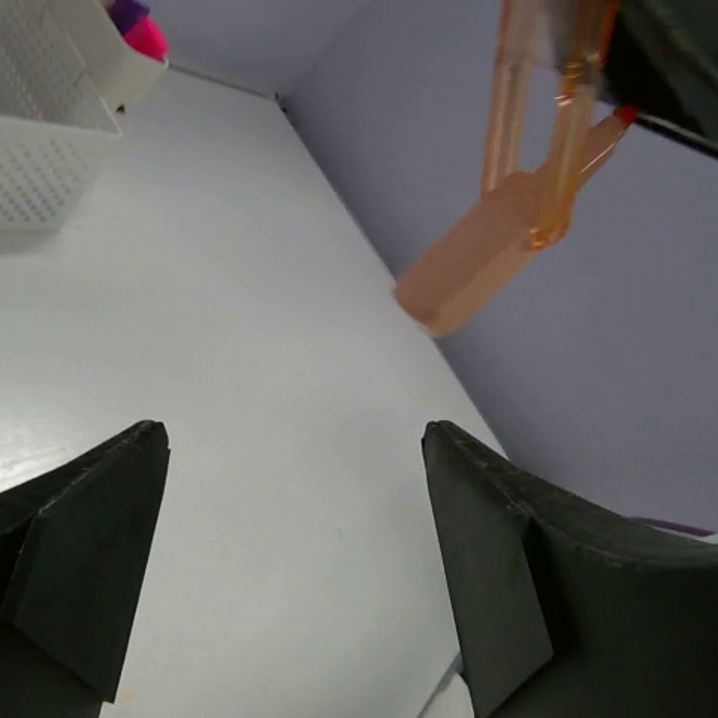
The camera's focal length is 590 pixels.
To line up with the white perforated plastic organizer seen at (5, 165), the gripper must shift left.
The along-axis distance from the fingertips to the white perforated plastic organizer works out to 23.5 cm.
